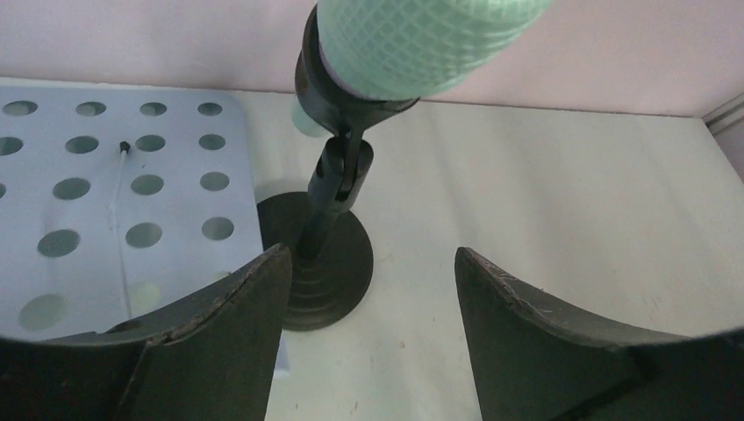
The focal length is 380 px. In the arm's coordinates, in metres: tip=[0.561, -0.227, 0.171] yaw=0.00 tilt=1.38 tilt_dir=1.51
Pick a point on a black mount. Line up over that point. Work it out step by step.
Black mount: at (321, 265)
Where the gripper would land: (311, 329)
Error right in the image ~ 0.003 m
Error up in the image ~ 0.046 m
Image right, in the arm's axes = (cos(yaw), sin(yaw)) = (cos(0.00), sin(0.00)) = (1.000, 0.000)
Image up, in the arm's axes = (-sin(yaw), cos(yaw)) = (0.000, 1.000)
Move = error right * image right + error up * image up = 0.003 * (1.000, 0.000) + 0.046 * (0.000, 1.000) = (0.003, 0.046) m
Goal = tip + move = (0.561, -0.227) + (0.003, 0.046) = (0.564, -0.181) m
Length of the move = sqrt(0.003**2 + 0.046**2) = 0.046 m
Lined up already (within 0.02 m)? 0.046 >= 0.02, so no
